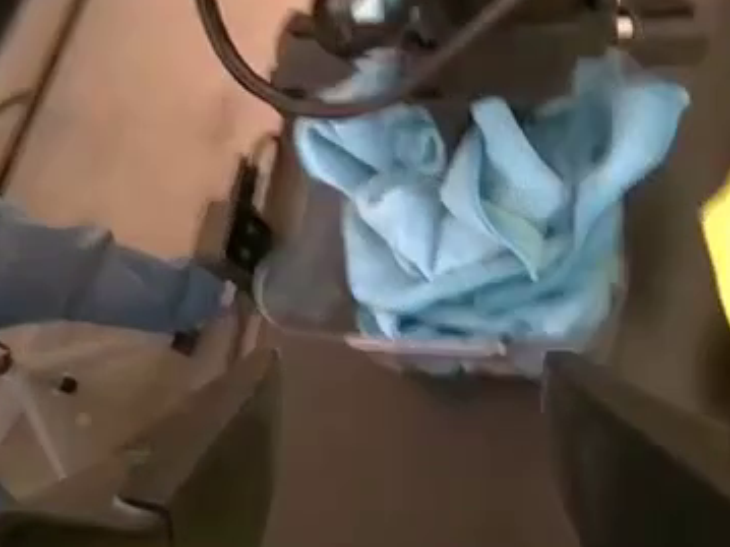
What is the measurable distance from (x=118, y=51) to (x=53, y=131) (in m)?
0.328

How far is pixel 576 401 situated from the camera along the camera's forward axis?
92 mm

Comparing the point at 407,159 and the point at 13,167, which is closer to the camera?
the point at 407,159

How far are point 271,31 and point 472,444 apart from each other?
1.661m

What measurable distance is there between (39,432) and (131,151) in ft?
2.655

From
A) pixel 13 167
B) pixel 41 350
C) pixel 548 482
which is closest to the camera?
pixel 548 482

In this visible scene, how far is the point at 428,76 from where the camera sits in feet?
0.771

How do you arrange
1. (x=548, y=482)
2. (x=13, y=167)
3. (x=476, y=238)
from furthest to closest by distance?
1. (x=13, y=167)
2. (x=548, y=482)
3. (x=476, y=238)

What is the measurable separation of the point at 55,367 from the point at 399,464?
4.556 ft

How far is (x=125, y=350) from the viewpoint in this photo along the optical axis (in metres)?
1.567

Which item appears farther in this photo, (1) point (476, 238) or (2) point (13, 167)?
(2) point (13, 167)

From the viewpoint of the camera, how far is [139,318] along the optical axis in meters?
1.231

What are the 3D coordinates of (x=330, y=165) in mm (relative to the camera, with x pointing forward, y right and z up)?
(308, -16, 51)

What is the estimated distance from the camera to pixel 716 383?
325 mm

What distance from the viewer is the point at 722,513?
0.207 feet

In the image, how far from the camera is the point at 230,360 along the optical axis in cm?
44.6

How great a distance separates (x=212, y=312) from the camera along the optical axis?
1.435 meters

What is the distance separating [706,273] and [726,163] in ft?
0.220

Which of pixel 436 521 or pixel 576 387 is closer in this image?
pixel 576 387

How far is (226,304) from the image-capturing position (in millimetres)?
1476

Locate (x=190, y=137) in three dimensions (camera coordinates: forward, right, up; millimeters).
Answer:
(1779, -479, 373)

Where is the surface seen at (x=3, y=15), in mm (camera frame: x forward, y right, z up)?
(2318, -1313, 936)

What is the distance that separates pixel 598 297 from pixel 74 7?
247.3cm
